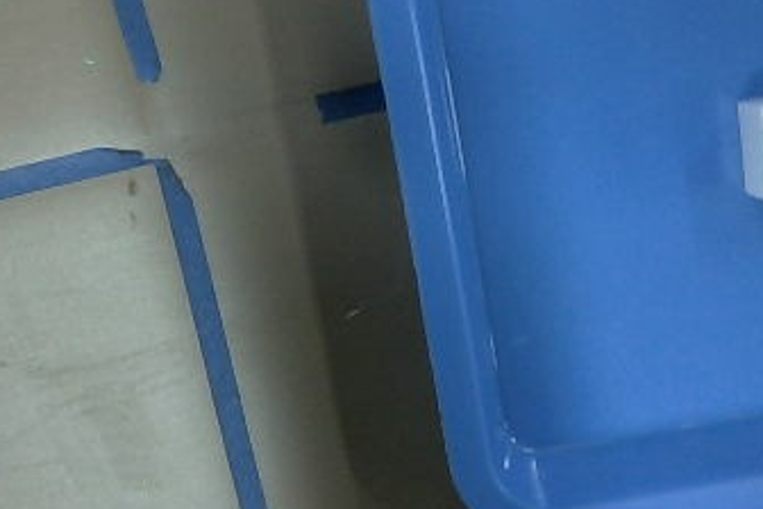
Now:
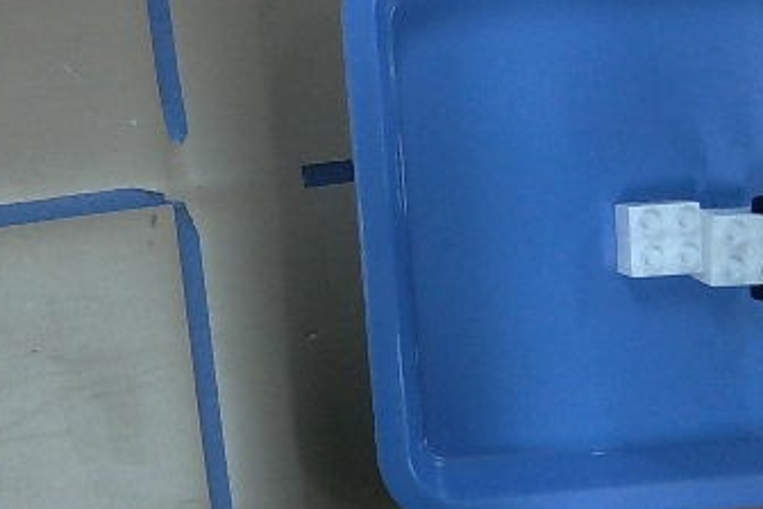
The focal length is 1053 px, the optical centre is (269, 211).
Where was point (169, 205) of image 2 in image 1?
[149, 165]
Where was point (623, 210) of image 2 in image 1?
[751, 111]
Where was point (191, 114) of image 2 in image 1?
[163, 44]
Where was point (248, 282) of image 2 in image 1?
[261, 253]
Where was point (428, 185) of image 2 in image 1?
[484, 103]
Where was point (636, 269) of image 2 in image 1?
out of view
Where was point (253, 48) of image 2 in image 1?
out of view
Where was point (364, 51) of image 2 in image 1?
out of view
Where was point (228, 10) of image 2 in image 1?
out of view
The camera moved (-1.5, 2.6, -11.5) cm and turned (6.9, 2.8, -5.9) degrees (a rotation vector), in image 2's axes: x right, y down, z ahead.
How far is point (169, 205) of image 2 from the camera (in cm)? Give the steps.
Match in image 1: (149, 165)
Lens distortion: small
Corrected for the turn = (149, 165) rotated by (-6.9, -2.8, 5.9) degrees = (95, 277)
Shift in x = 95 − 169 = -74 px
Pixels from centre = 95 − 269 = -174 px
Depth = (focal length × move right − pixels from centre × move ahead) / shift = (1053 × (-1.5) − (-174) × (-11.5)) / (-74) = (-1579.5 − 2001) / (-74) = -3580.5 / (-74) = 48.4 cm
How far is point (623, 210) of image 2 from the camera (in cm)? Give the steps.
Match in image 1: (751, 111)
Lens distortion: small
Corrected for the turn = (751, 111) rotated by (-6.9, -2.8, 5.9) degrees = (691, 285)
Shift in y = 285 − 210 = 75 px
Pixels from centre = 285 − 211 = 74 px
Depth = (focal length × move down − pixels from centre × move ahead) / shift = (1053 × 2.6 − 74 × (-11.5)) / 75 = (2737.8 − (-851)) / 75 = 3588.8 / 75 = 47.9 cm
